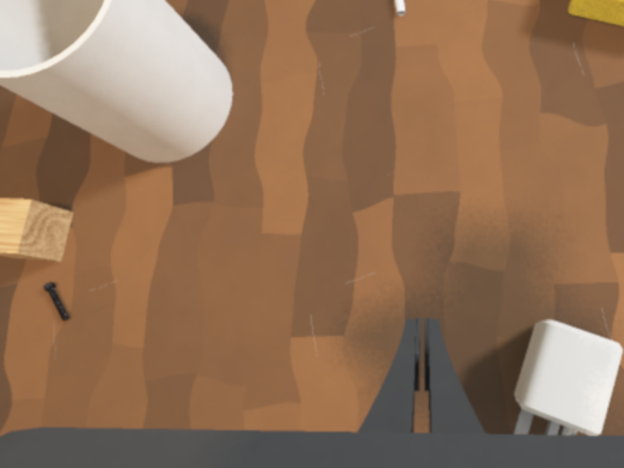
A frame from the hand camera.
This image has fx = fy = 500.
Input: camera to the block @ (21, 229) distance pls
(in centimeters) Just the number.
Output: 33.3
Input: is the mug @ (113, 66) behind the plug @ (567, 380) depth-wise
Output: Yes
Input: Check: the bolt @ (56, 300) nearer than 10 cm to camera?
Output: No
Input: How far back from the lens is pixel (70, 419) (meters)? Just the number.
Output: 0.335
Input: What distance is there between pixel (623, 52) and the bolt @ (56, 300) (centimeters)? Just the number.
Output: 38.1
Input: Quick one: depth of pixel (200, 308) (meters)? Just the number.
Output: 0.324
